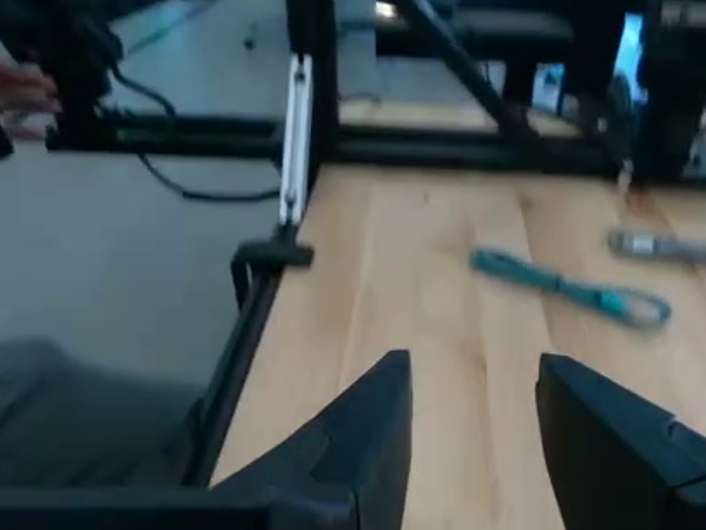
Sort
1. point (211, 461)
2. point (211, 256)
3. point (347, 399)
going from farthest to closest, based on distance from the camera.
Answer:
point (211, 256) → point (211, 461) → point (347, 399)

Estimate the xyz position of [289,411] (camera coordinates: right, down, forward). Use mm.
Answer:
(-35, 84, 327)

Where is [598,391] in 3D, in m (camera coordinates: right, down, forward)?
(0.038, 0.019, 0.081)

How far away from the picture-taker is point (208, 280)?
1.460ft

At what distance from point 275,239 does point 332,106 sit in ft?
0.516

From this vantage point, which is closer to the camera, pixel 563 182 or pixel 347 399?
pixel 347 399

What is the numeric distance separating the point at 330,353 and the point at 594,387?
28.9cm

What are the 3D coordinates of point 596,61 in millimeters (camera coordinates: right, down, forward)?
(359, -301, 786)

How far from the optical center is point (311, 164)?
54.8cm

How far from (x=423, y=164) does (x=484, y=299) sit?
210 mm

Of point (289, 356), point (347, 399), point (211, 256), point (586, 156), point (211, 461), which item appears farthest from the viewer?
point (586, 156)

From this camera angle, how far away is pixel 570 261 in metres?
0.436

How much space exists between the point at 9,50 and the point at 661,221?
0.598 meters

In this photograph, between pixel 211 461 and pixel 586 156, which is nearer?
pixel 211 461

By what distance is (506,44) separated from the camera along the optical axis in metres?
0.800

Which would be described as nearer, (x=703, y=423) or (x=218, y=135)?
(x=703, y=423)

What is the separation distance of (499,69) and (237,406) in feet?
2.245

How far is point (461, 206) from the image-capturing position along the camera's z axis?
1.660 ft

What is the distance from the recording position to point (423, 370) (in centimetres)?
34.8

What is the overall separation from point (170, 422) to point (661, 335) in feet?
1.059

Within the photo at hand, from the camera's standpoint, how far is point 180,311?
418 millimetres

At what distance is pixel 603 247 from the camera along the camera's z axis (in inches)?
17.73

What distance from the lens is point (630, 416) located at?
7.1cm
